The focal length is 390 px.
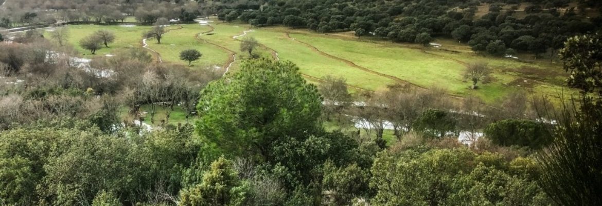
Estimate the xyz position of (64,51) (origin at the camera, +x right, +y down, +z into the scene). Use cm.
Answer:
(-4425, -956, 7294)

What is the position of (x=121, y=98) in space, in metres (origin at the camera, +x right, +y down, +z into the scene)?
(-23.93, -0.58, 51.97)

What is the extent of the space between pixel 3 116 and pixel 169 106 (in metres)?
23.2

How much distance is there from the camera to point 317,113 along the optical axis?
95.7ft

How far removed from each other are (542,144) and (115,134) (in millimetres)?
38345

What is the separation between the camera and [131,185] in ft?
73.8

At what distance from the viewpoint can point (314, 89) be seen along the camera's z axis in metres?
30.3

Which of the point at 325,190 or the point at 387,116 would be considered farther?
the point at 387,116

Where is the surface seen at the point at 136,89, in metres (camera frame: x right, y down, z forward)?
(-23.36, -1.94, 55.50)

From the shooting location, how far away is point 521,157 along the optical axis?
27.6 meters

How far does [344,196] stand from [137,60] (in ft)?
184

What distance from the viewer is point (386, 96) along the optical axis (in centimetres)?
5384

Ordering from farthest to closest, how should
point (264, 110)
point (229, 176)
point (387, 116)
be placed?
point (387, 116)
point (264, 110)
point (229, 176)

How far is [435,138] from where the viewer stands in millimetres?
39875

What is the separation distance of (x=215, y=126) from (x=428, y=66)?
59894mm

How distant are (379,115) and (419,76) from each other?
24.7 m

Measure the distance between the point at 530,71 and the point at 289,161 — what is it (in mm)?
67719

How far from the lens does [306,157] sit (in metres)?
24.8

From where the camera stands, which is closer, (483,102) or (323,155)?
(323,155)

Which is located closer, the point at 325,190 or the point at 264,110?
the point at 325,190

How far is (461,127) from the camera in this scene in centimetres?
4884

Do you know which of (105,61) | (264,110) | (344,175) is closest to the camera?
(344,175)

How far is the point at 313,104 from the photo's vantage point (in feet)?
94.2
